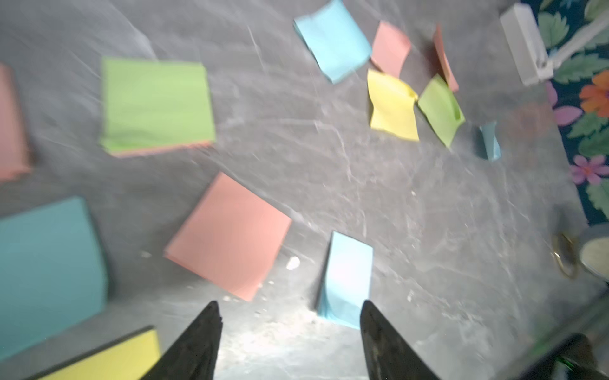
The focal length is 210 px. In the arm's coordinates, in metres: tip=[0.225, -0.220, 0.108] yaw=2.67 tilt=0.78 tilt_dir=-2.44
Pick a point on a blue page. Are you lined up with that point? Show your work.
Blue page: at (54, 280)
Spot straight below the gripper: (253, 280)
Offset right in the picture ≈ -0.132 m
Offset up in the picture ≈ 0.007 m
Picture right, in the arm's axes = (cos(yaw), sin(yaw)) = (cos(2.67), sin(2.67)) = (-0.891, 0.454)
Picture up, in the arm's axes = (-sin(yaw), cos(yaw)) = (-0.454, -0.891)
Move = offset right × picture right + offset up × picture up = -0.132 × (-0.891, 0.454) + 0.007 × (-0.454, -0.891) = (0.114, -0.066) m
New position = tip + move = (0.225, -0.220) + (0.114, -0.066) = (0.339, -0.286) m
Distance to move = √(0.114² + (-0.066)²) = 0.132 m
Lined up (within 0.02 m)? 0.132 ≥ 0.02, so no
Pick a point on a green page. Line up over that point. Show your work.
Green page: at (157, 104)
Spot straight below the gripper: (253, 280)
Offset right in the picture ≈ -0.090 m
Offset up in the picture ≈ 0.137 m
Picture right, in the arm's axes = (cos(yaw), sin(yaw)) = (cos(2.67), sin(2.67)) = (-0.891, 0.454)
Picture up, in the arm's axes = (-sin(yaw), cos(yaw)) = (-0.454, -0.891)
Move = offset right × picture right + offset up × picture up = -0.090 × (-0.891, 0.454) + 0.137 × (-0.454, -0.891) = (0.018, -0.163) m
New position = tip + move = (0.225, -0.220) + (0.018, -0.163) = (0.243, -0.383) m
Distance to move = √(0.018² + (-0.163)²) = 0.164 m
Lined up already (within 0.02 m)? 0.164 ≥ 0.02, so no
